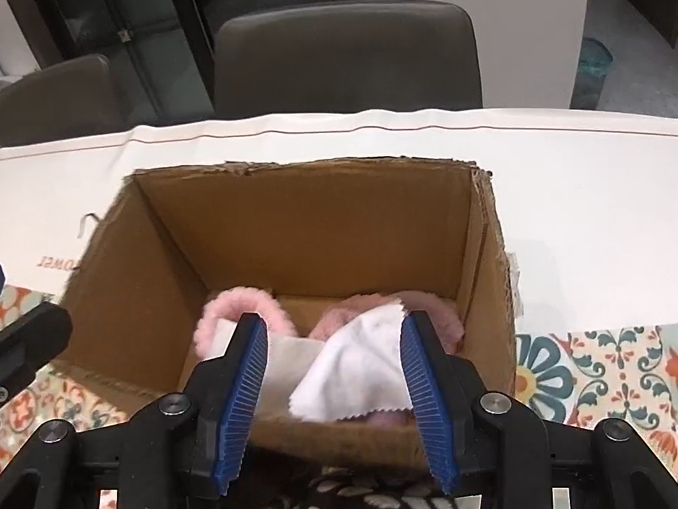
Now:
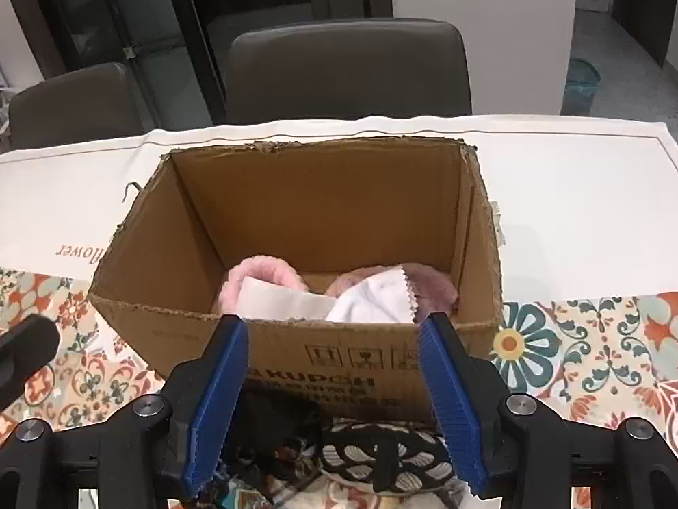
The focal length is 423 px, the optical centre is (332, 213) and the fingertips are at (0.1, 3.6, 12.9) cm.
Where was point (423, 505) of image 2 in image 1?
out of view
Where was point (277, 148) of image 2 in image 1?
[251, 170]
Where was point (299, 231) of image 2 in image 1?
[286, 256]
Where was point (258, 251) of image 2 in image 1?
[240, 280]
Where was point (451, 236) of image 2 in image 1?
[458, 267]
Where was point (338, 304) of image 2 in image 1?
[325, 349]
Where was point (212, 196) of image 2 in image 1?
[185, 221]
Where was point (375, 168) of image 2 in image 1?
[369, 192]
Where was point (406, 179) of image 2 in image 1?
[406, 205]
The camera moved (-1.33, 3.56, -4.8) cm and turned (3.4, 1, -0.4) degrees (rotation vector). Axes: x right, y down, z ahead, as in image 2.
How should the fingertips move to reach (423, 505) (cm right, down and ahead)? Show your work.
Same point in image 1: out of view, so can't triangulate
Depth by eye ≈ 23.3 cm
Right of the camera ≈ 6.1 cm
Down from the camera ≈ 19.9 cm
Offset = (right, down, depth) - fingertips = (6.1, 19.9, 23.3) - (0.1, 3.6, 12.9) = (6.0, 16.3, 10.4) cm
Would the fingertips close on that exact spot? no
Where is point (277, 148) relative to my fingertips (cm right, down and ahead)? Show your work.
Same point in image 1: (251, 170)
Lens distortion: small
Without the rotation = (251, 170) rotated by (-3.4, -1, 0.4) degrees = (244, 195)
Disparity in y = 195 - 148 = 47 px
Pixels from centre = 195 - 213 = -18 px
Depth = (focal length * move down - pixels from centre * move ahead) / disparity = (423 * 3.56 - (-18) * (-4.8)) / 47 = (1505.88 - 86.4) / 47 = 1419.48 / 47 = 30.2 cm
Right of the camera = (x - centre x) * depth / focal length = (277 - 332) * 30.2 / 423 = -3.9 cm
Down from the camera = (y - centre y) * depth / focal length = (148 - 213) * 30.2 / 423 = -4.6 cm
Offset = (right, down, depth) - fingertips = (-3.9, -4.6, 30.2) - (0.1, 3.6, 12.9) = (-4.0, -8.2, 17.3) cm
Would the fingertips close on that exact spot? no
